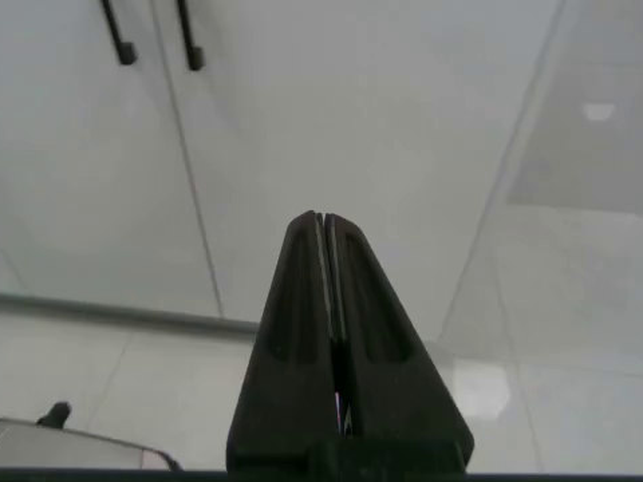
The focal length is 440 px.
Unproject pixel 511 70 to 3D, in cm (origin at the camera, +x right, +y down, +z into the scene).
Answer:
(19.1, -17.4, 45.5)

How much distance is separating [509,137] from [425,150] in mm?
93

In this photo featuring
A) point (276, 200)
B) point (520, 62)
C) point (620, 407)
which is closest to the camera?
point (520, 62)

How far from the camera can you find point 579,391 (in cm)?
80.7

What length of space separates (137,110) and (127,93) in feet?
0.07

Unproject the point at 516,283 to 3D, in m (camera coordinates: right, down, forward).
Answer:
(0.420, 0.091, 0.976)

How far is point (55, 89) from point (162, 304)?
1.364 feet

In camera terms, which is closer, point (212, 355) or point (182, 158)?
point (182, 158)

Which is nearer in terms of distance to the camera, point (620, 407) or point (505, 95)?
point (505, 95)

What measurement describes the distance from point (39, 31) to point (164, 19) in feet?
0.47

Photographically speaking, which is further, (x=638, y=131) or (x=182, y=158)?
(x=638, y=131)

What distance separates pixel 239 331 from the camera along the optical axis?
888mm

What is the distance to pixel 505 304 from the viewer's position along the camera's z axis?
0.94m

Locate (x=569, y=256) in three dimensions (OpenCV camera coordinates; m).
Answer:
(0.564, 0.035, 1.033)

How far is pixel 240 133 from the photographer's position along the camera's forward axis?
53.0 cm

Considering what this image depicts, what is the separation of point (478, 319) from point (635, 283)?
371 millimetres

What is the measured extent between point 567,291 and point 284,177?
0.72 metres

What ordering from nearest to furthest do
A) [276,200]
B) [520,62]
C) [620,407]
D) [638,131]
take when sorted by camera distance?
[520,62]
[276,200]
[620,407]
[638,131]

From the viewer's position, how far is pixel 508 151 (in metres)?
0.53

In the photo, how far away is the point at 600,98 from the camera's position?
1.02 metres

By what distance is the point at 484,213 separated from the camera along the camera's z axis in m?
0.59

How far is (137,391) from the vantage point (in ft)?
2.61

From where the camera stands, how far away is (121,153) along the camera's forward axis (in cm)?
55.6
